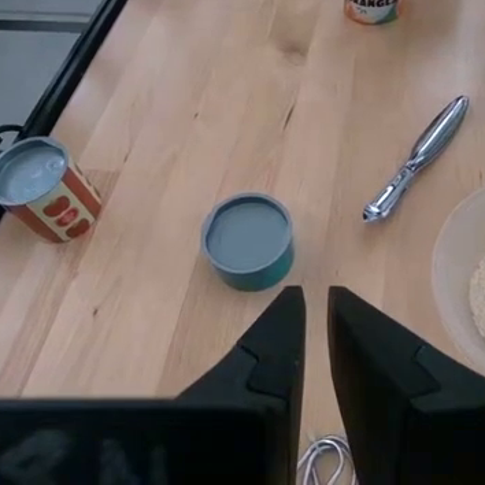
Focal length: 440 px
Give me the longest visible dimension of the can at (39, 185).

8.6 centimeters

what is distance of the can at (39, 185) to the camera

32.6 centimeters

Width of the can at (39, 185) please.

5.9 centimeters

